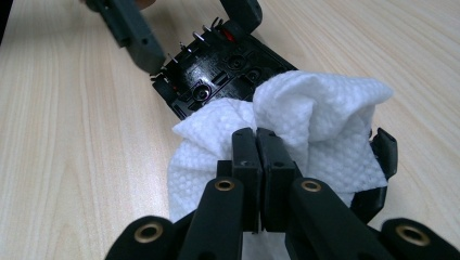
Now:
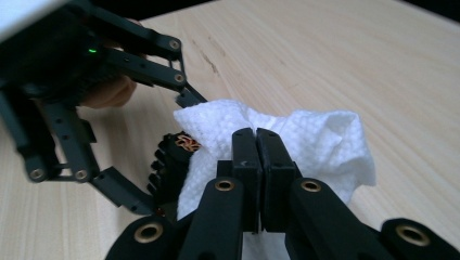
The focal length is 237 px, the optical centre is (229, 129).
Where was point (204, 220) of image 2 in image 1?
on the gripper
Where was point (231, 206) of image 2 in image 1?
on the gripper
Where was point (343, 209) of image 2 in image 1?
on the gripper
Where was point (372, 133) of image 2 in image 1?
[423, 38]
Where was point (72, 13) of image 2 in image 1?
out of view
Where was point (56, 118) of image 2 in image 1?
moved
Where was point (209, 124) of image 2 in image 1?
moved
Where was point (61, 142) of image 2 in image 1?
moved
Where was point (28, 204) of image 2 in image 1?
[49, 96]
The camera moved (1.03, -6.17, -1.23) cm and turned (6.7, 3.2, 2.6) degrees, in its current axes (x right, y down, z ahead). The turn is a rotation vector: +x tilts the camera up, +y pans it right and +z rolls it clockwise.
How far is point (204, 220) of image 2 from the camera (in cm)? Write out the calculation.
Match in image 1: it moves with the camera, so can't triangulate
Depth by eye ≈ 5.5 cm
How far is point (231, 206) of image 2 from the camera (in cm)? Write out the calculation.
Match in image 1: it moves with the camera, so can't triangulate
Depth by eye ≈ 6.0 cm
